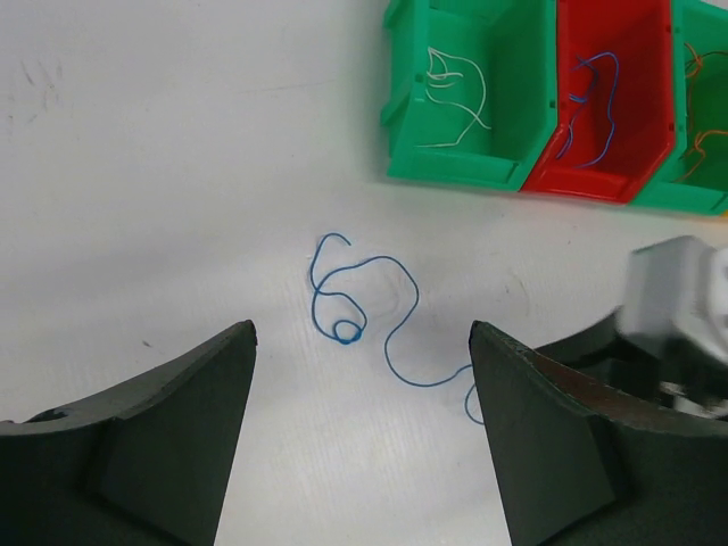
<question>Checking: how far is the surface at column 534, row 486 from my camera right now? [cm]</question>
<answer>9.4 cm.</answer>
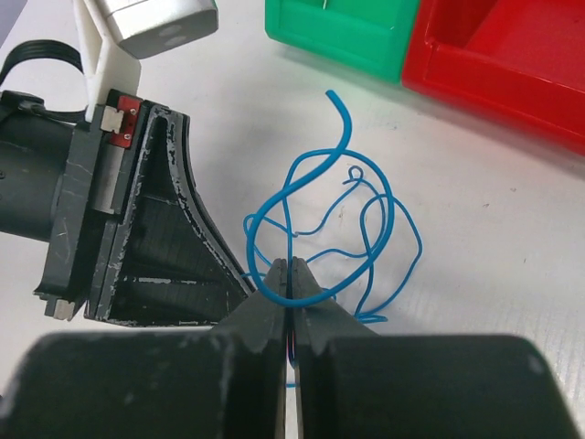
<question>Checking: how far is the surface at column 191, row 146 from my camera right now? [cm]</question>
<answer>30.9 cm.</answer>
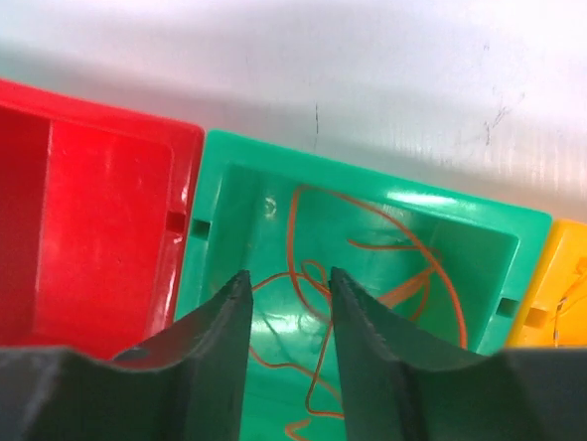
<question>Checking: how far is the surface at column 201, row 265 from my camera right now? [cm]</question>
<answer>14.1 cm.</answer>
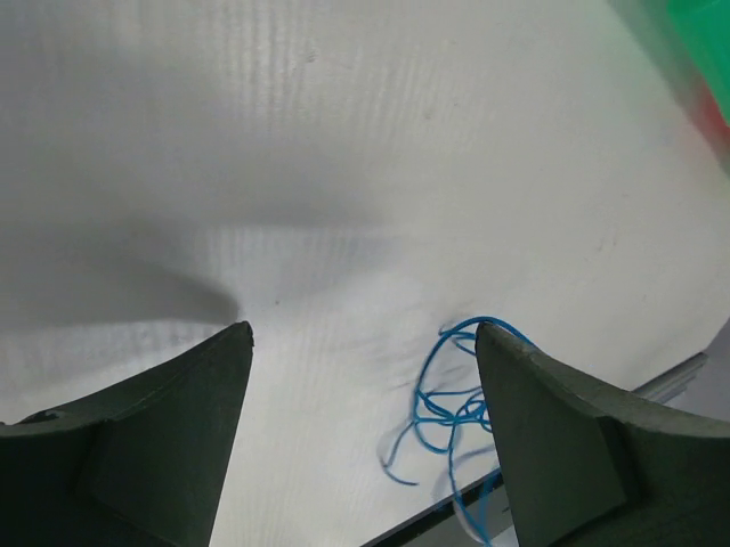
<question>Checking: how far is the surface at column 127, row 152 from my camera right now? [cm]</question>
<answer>10.6 cm.</answer>
